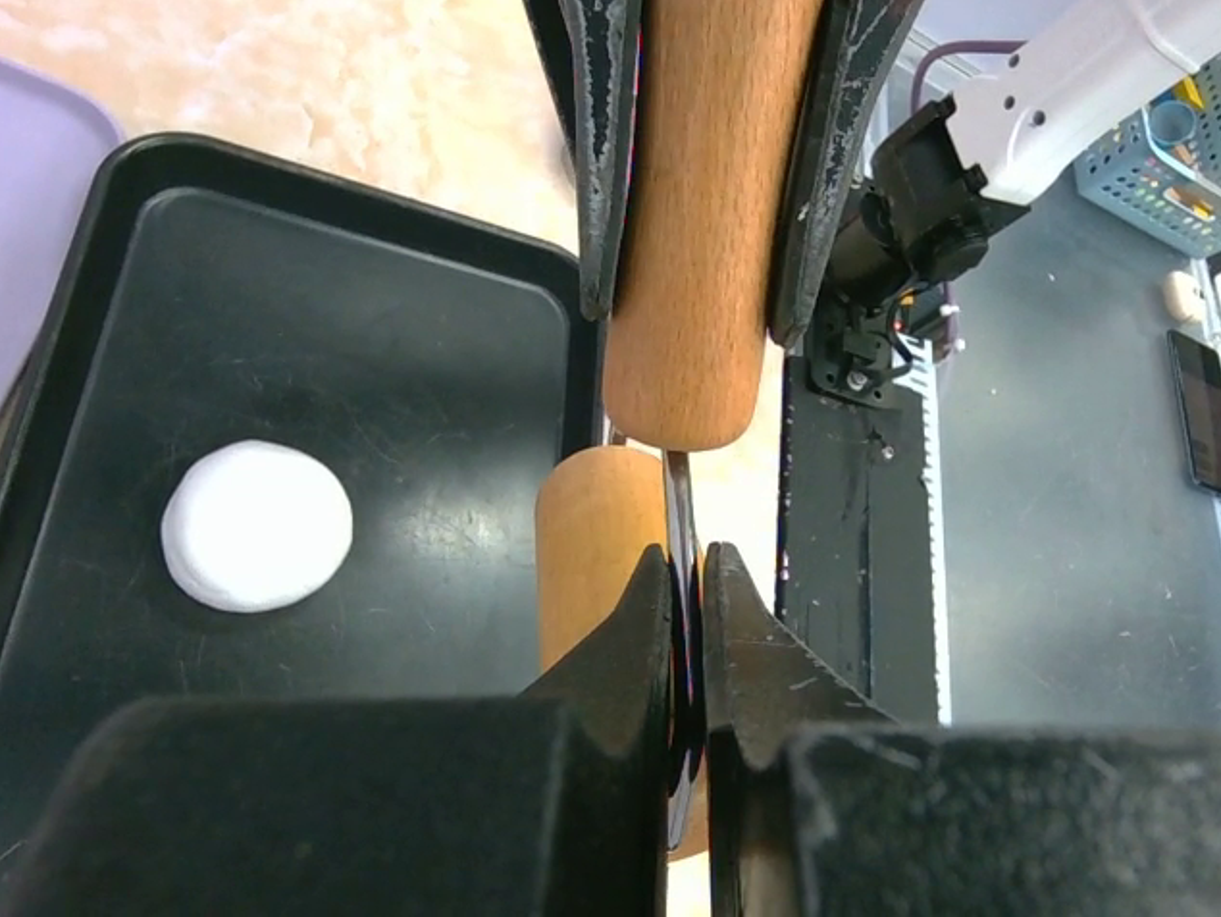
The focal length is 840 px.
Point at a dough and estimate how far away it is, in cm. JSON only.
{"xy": [257, 526], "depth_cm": 33.0}
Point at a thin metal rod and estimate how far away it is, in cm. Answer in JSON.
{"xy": [676, 497], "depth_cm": 14.6}
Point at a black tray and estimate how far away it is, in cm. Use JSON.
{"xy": [347, 282], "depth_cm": 42.1}
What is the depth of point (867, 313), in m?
0.581
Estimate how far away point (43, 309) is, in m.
0.349
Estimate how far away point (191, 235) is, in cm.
39.0
